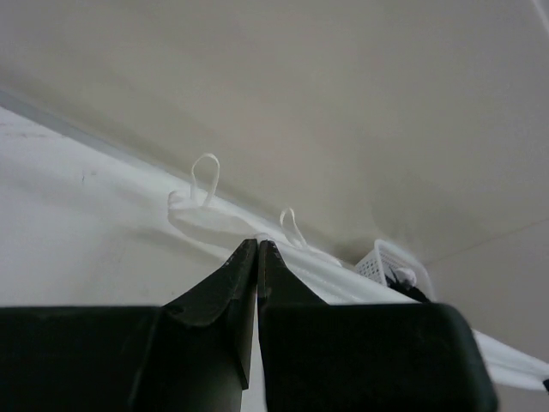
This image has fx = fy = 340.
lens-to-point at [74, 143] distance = 514 mm.
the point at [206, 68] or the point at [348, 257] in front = The point at [206, 68].
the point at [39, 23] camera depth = 411 mm.
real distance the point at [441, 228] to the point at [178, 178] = 602 mm.
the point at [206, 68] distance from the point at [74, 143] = 242 mm.
